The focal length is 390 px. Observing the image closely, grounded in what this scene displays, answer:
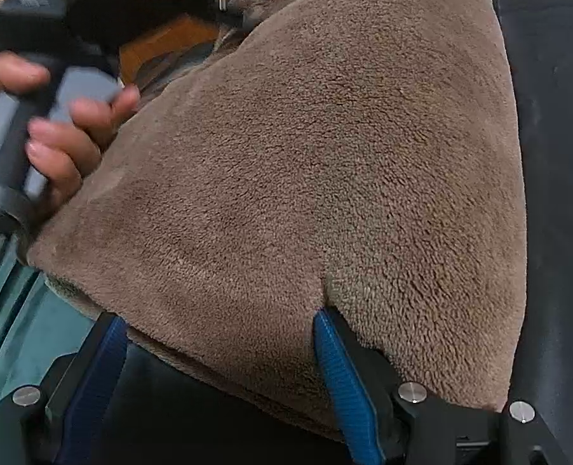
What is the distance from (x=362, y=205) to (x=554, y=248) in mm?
140

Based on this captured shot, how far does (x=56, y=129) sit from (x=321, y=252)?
15.4 centimetres

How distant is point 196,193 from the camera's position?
147mm

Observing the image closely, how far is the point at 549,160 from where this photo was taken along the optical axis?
0.738ft

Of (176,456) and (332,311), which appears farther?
(176,456)

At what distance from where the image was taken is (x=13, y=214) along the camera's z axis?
6.21 inches

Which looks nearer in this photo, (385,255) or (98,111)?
(385,255)

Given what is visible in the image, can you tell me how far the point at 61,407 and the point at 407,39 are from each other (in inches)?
6.55

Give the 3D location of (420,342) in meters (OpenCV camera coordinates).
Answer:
(0.038, 0.031, 0.103)

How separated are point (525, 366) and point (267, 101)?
0.16m

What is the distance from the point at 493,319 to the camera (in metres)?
0.10

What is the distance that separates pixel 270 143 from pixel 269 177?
0.01 m

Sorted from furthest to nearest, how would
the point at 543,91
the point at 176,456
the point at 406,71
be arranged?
the point at 543,91
the point at 176,456
the point at 406,71

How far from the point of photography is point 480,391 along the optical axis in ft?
0.32

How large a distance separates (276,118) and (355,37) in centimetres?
4.8

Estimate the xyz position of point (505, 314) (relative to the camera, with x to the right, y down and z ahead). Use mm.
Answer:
(68, 25, 106)

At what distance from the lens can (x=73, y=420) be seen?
2.75 inches

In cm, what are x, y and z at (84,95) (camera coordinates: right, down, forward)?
(-11.7, -8.2, 20.1)

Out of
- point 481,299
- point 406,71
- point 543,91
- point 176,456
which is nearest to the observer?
point 481,299

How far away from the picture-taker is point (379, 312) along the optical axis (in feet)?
0.36

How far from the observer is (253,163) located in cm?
14.3

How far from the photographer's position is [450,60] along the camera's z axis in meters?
0.14
